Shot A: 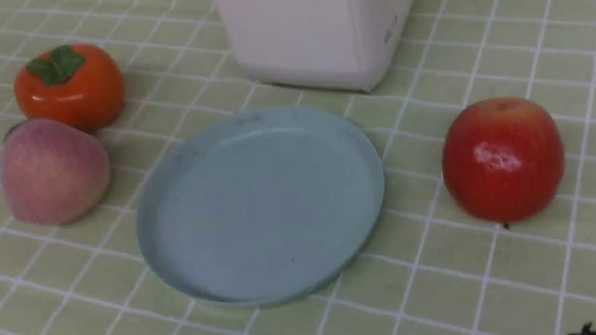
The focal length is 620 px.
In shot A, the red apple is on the right.
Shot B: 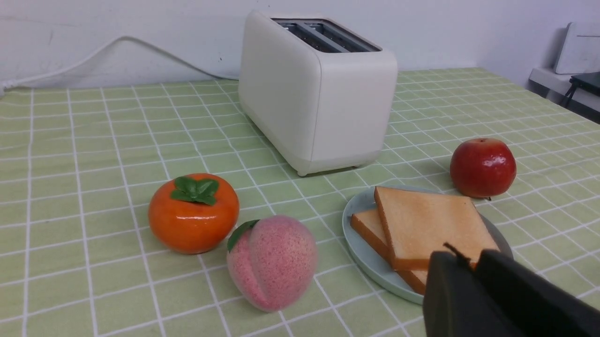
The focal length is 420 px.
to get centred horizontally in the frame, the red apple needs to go left.
